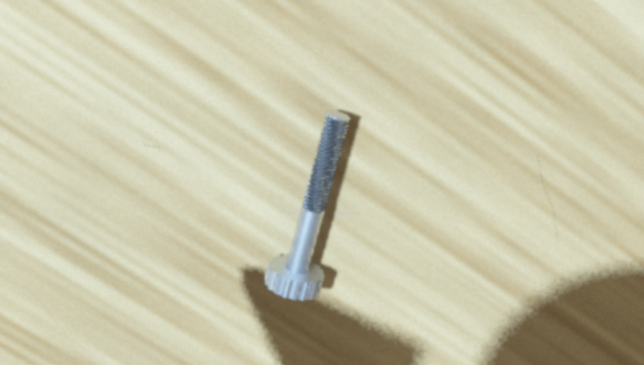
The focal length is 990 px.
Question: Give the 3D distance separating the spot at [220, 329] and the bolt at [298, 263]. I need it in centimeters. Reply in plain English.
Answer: The estimated distance from the bolt at [298, 263] to the spot at [220, 329] is 2.8 cm.

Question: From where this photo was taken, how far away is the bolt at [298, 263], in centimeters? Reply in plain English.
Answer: From the look of it, the bolt at [298, 263] is 20.5 cm from the camera.

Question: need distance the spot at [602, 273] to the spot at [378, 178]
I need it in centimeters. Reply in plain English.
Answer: The Euclidean distance from the spot at [602, 273] to the spot at [378, 178] measures 5.4 cm.

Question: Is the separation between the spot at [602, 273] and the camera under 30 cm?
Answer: Yes.

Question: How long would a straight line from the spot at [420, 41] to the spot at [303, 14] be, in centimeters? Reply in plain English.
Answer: The spot at [420, 41] and the spot at [303, 14] are 2.4 cm apart.

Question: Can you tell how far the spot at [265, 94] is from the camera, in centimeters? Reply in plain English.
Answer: The spot at [265, 94] is at a depth of 20.0 cm.

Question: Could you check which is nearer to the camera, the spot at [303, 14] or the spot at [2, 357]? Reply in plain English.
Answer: Looking at the spot at [303, 14] and the spot at [2, 357], what sits nearer the lens is the spot at [303, 14].

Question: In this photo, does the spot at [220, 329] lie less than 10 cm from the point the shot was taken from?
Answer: No.

